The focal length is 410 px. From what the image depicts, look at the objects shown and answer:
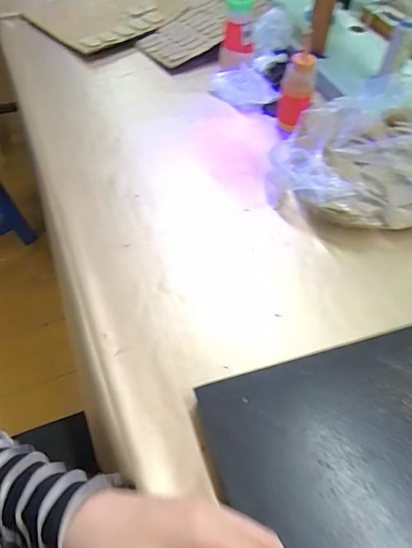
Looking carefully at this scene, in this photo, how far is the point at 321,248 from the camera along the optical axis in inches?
21.48

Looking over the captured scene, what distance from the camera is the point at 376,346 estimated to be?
17.08 inches

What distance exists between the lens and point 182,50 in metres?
0.817

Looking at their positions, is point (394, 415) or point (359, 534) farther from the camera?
point (394, 415)

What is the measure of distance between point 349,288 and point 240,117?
0.375 metres

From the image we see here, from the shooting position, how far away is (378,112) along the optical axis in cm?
57.6

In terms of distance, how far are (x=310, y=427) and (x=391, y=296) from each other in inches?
7.98

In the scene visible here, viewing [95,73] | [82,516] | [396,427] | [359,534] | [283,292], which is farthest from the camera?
[95,73]

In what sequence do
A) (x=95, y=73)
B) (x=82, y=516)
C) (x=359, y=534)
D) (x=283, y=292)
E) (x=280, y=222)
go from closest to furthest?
(x=82, y=516) < (x=359, y=534) < (x=283, y=292) < (x=280, y=222) < (x=95, y=73)

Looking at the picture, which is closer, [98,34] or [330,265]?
[330,265]

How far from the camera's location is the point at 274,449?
370 millimetres

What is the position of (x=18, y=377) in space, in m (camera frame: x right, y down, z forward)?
(-0.547, 0.303, 1.188)

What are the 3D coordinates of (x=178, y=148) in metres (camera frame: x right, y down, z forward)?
(-0.043, -0.198, 0.665)

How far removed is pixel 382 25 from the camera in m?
0.836

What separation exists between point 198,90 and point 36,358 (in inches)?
34.54

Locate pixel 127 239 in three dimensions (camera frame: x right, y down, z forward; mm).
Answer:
(-105, -44, 551)

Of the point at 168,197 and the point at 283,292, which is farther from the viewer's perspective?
the point at 168,197

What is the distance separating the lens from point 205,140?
67.1 cm

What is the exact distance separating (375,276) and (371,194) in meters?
0.116

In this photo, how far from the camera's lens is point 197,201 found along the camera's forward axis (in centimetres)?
58.7

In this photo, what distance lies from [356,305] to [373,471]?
18.7 cm

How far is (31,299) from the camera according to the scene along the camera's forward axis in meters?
1.258

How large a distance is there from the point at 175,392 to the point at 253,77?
0.565m
